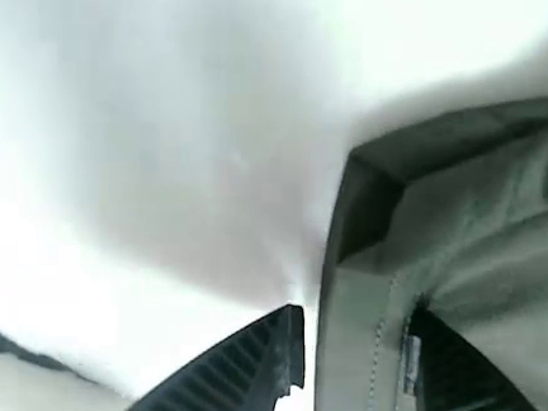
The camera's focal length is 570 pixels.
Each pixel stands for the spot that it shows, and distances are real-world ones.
Tell me how far it is between the spot at pixel (520, 256) and the spot at pixel (122, 228).
8.0 centimeters

Which is the more distant of the spot at pixel (348, 128) and the spot at pixel (122, 228)?
the spot at pixel (122, 228)

What's the depth of the spot at pixel (195, 275) in this frame?
12.3 centimeters

Compute the norm of the vector from the spot at pixel (90, 180) to the spot at pixel (195, 275).
2.8 centimeters

How far away does the spot at pixel (265, 275) sit from the point where this was shot?
11.8 centimeters

Tell me the distance between the camera and the spot at pixel (520, 256).
10.7 centimeters

In this image, is the spot at pixel (90, 180) over 7 centimeters away from the camera? True or false?
true

What depth would a depth sensor at the camera report for the spot at pixel (239, 286)?
12.1 centimeters

